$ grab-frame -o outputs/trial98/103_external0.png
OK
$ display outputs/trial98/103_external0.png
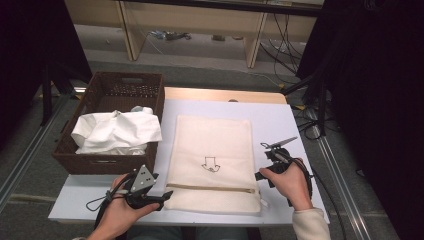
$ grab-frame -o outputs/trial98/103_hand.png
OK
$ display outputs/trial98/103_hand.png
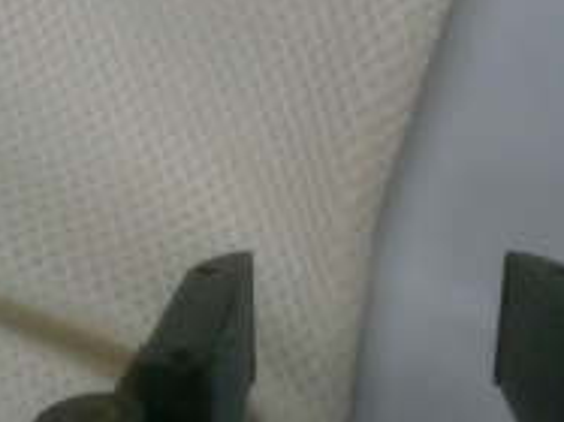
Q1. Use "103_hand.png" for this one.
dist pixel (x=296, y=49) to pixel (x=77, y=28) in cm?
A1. 6.0cm.

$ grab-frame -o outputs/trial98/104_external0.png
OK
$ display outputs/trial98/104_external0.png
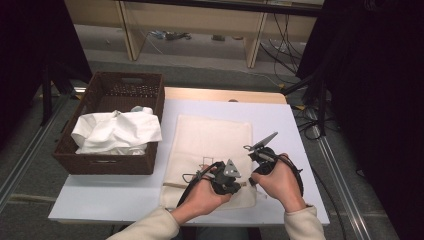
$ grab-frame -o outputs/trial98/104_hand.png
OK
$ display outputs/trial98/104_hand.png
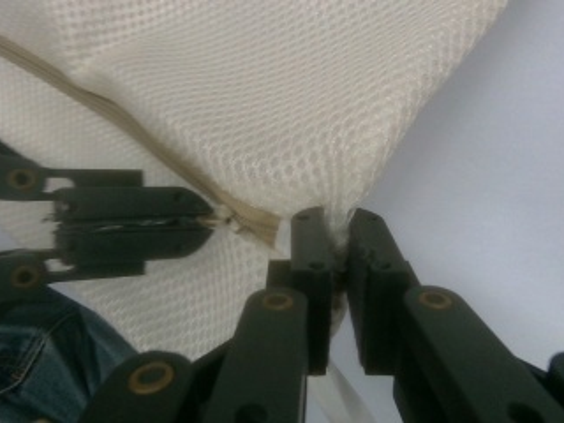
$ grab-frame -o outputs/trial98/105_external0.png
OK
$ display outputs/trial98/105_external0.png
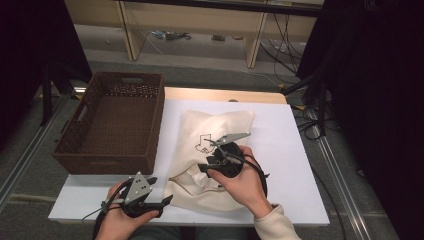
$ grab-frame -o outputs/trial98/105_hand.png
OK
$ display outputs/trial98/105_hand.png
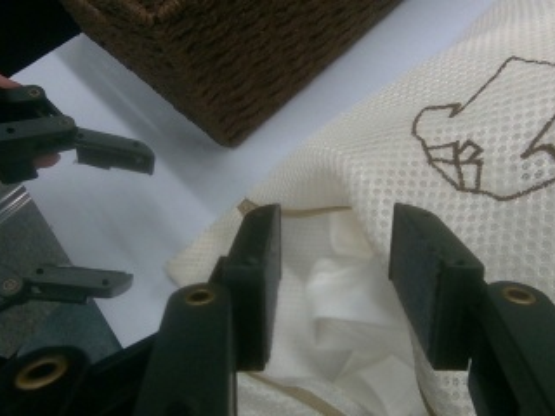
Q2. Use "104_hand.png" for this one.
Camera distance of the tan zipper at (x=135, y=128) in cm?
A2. 16.6cm.

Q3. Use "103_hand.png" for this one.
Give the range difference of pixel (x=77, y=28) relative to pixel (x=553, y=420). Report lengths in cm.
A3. 9.1cm.

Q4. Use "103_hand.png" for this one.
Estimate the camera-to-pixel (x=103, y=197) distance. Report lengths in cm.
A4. 16.4cm.

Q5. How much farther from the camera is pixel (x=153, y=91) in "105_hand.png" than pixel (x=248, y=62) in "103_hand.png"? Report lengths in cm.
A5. 19.8cm.

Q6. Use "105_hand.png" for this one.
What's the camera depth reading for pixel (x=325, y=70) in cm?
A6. 31.4cm.

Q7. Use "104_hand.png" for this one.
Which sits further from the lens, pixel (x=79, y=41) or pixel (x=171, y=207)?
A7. Pixel (x=79, y=41).

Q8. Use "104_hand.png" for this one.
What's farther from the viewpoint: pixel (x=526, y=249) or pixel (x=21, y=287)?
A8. Pixel (x=526, y=249).

